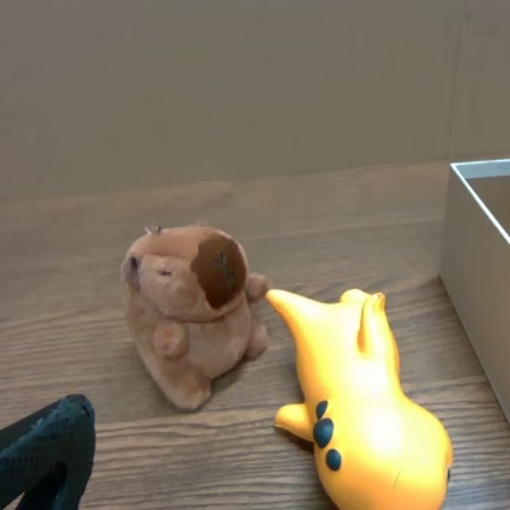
Question: On a slide of this picture viewed from its printed side, which way from the brown plush toy at pixel x=191, y=289 is the yellow toy at pixel x=377, y=437, right or left? Format: JSON
Answer: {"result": "right"}

Question: In a mirror-image copy of this photo, is the brown plush toy at pixel x=191, y=289 to the left or right of the yellow toy at pixel x=377, y=437? Format: JSON
Answer: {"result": "right"}

Question: Picture a shutter sliding up over the image from the bottom. Which gets covered first: the yellow toy at pixel x=377, y=437 or the brown plush toy at pixel x=191, y=289? Format: JSON
Answer: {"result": "the yellow toy"}

